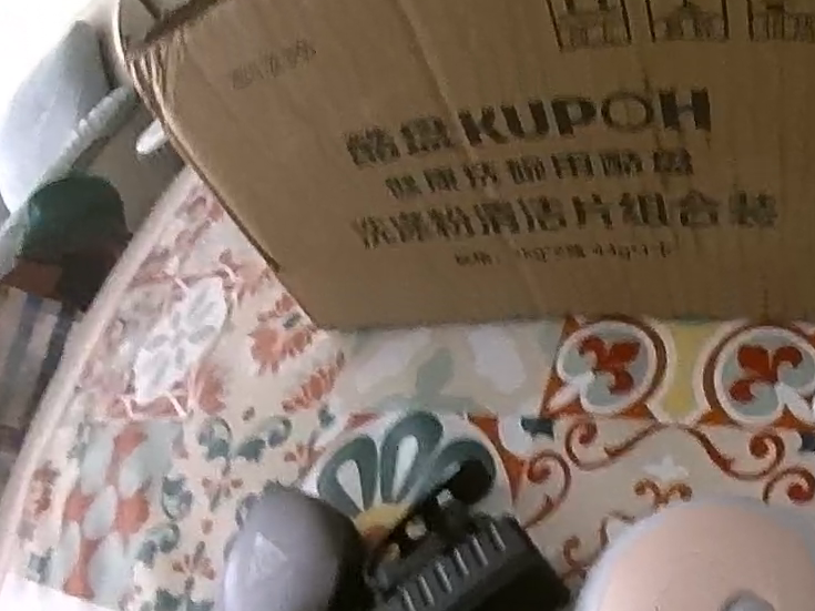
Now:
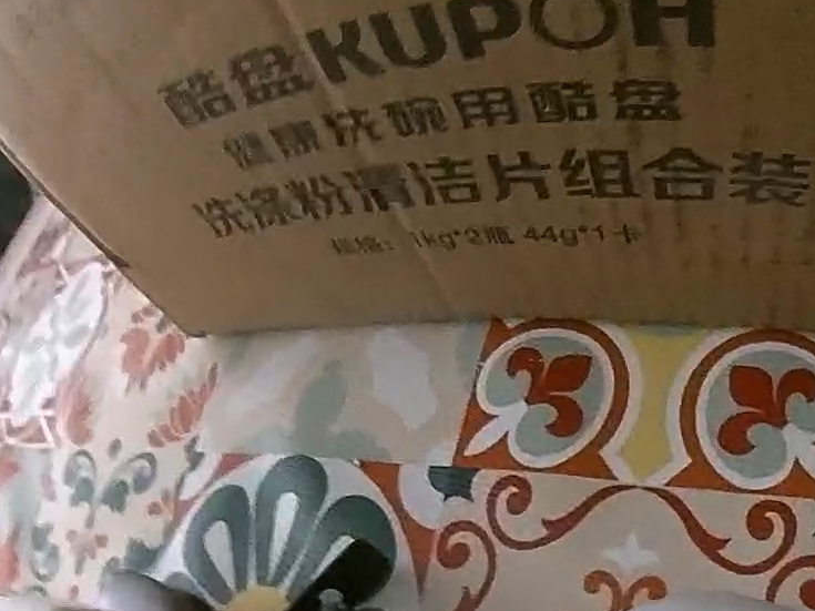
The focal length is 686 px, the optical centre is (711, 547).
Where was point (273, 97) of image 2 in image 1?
[428, 150]
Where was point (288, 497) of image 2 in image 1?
[410, 441]
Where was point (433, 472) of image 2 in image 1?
[523, 420]
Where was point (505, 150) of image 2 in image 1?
[583, 193]
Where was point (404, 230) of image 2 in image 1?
[509, 247]
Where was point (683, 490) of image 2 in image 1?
[705, 427]
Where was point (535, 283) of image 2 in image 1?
[599, 284]
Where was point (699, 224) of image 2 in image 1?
[709, 242]
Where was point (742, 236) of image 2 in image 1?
[738, 250]
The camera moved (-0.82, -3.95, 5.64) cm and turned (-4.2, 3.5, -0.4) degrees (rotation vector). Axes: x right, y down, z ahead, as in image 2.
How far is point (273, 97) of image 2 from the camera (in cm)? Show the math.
Same point in image 1: (428, 150)
Lens distortion: too large to triangulate
Depth by eye ≈ 7.9 cm
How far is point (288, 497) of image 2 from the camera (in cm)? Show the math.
Same point in image 1: (410, 441)
Lens distortion: too large to triangulate
Depth by eye ≈ 15.0 cm
